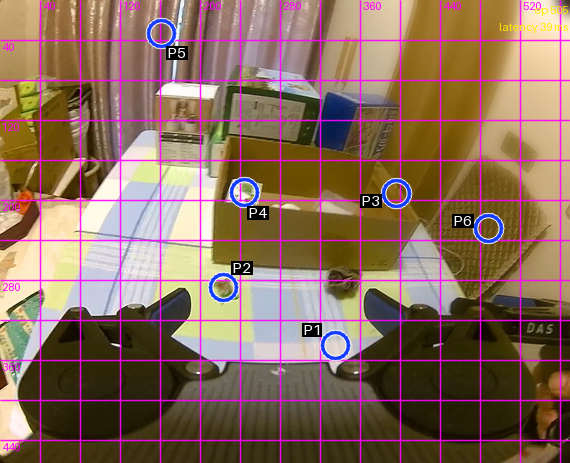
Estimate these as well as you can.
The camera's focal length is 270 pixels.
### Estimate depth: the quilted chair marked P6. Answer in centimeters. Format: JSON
{"answer_cm": 75.2}

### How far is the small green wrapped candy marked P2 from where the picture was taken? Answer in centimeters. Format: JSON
{"answer_cm": 38.5}

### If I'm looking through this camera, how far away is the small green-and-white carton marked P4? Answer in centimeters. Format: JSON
{"answer_cm": 46.8}

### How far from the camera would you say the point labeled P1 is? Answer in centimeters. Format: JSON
{"answer_cm": 35.6}

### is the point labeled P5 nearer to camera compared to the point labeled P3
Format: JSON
{"answer": false}

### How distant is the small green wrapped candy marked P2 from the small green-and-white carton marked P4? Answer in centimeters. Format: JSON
{"answer_cm": 17.3}

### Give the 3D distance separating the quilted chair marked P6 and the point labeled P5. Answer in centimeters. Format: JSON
{"answer_cm": 180.4}

